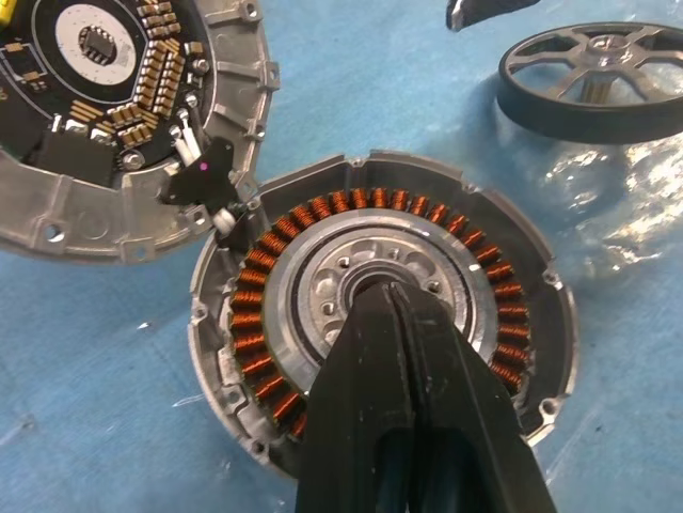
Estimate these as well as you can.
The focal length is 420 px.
**Find the depth of point 48,119.**
8.3 cm

**The motor housing near 337,177 from the spoked rotor near 599,79, distance?**
12.1 cm

**is the motor housing near 337,177 further away than 10 cm from cam**
yep

**quick check: point 90,497 or the spoked rotor near 599,79 closer to cam?**
point 90,497

**Give me the range from the camera to point 437,214.**
12.5 cm

**How far does the camera sit from point 219,260?**
11.2 cm

